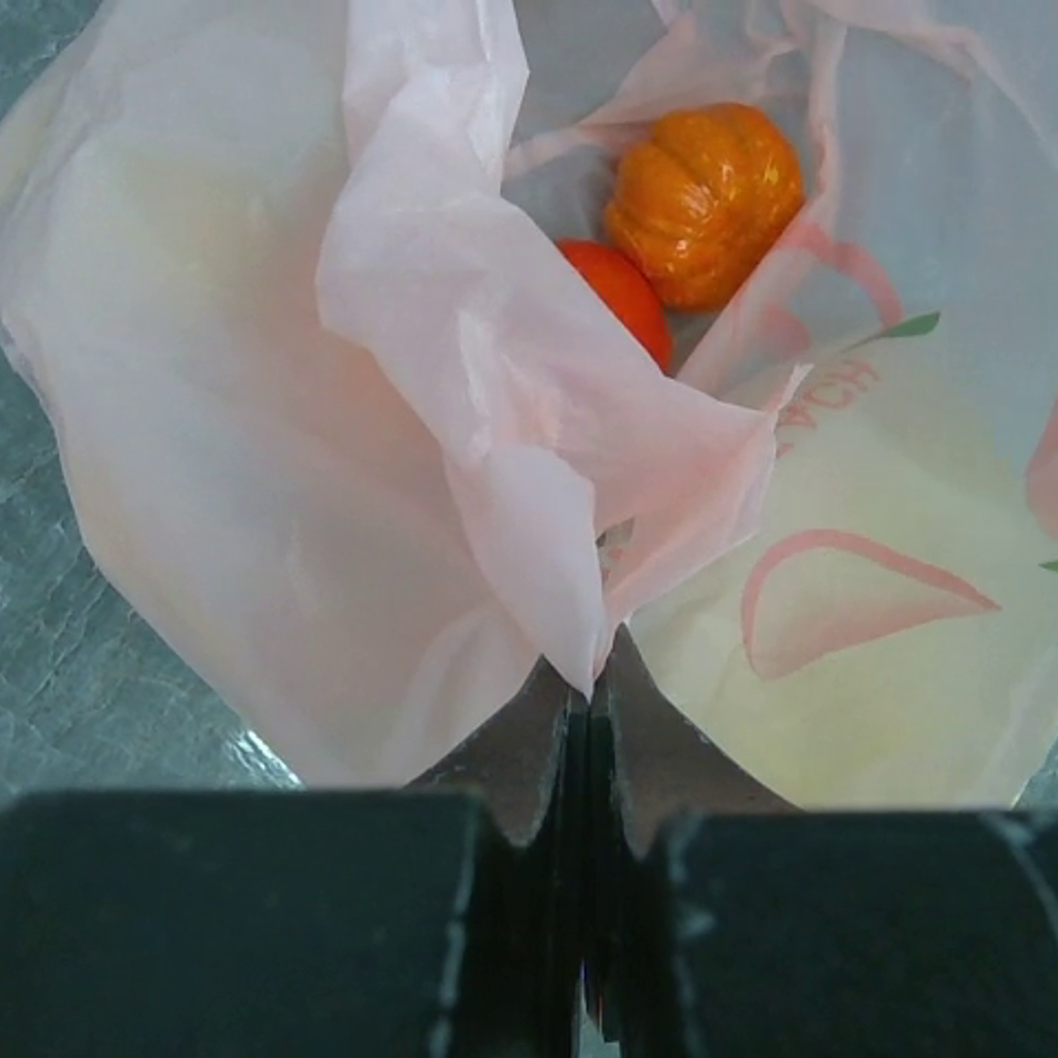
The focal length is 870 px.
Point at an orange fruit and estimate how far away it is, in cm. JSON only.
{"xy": [704, 199], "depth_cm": 31.4}
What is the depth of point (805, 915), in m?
0.03
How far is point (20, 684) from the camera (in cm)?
30.6
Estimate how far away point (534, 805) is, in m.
0.07
